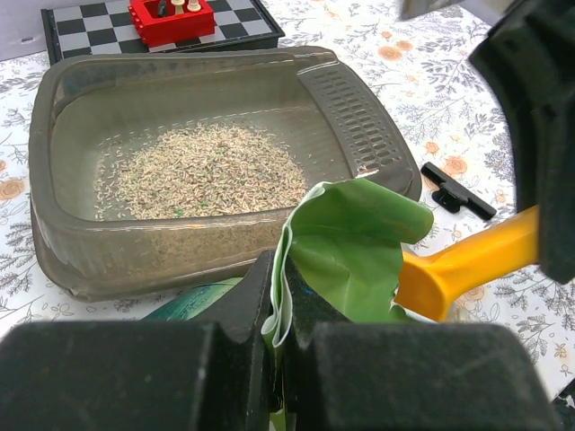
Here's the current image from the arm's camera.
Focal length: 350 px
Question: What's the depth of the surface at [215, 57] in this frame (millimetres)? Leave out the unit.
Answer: 404

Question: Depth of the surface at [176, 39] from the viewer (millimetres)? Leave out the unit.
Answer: 482

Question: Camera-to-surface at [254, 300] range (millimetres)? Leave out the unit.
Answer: 95

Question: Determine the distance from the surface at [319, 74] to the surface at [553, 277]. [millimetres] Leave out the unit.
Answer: 319

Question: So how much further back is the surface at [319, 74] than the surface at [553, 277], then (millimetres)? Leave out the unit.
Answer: 238

